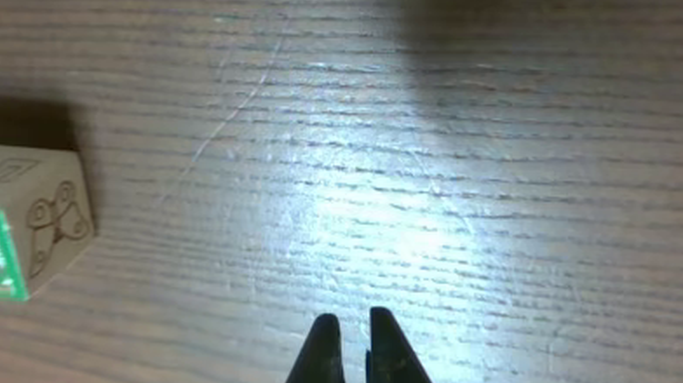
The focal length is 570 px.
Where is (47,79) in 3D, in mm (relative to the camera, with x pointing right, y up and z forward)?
(-76, 29, 145)

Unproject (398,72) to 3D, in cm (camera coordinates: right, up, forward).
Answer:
(1.3, 2.7, 12.6)

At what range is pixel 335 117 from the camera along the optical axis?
0.438ft

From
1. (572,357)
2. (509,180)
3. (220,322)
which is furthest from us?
(220,322)

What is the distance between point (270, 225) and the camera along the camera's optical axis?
0.152 m

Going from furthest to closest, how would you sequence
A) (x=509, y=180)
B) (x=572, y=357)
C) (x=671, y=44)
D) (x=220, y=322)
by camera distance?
(x=220, y=322)
(x=572, y=357)
(x=509, y=180)
(x=671, y=44)

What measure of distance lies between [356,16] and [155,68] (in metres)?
0.052

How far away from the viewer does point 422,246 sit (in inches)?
5.74

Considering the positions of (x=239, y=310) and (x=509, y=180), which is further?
(x=239, y=310)

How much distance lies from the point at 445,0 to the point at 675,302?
0.302 feet

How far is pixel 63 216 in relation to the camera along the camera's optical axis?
0.150m

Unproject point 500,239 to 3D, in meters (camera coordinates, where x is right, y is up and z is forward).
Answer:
(0.039, -0.012, 0.140)

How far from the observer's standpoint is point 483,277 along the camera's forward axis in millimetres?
147

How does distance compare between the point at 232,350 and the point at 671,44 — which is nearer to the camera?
the point at 671,44

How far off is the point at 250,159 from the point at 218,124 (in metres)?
0.012

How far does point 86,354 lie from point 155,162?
84mm

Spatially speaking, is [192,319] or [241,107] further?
[192,319]

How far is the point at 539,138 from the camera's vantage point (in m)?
0.126

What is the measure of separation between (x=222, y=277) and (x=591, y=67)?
0.111m

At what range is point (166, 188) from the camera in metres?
0.154

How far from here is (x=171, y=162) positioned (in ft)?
0.490

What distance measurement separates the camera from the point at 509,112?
0.409ft

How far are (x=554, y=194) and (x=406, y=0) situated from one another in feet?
0.184
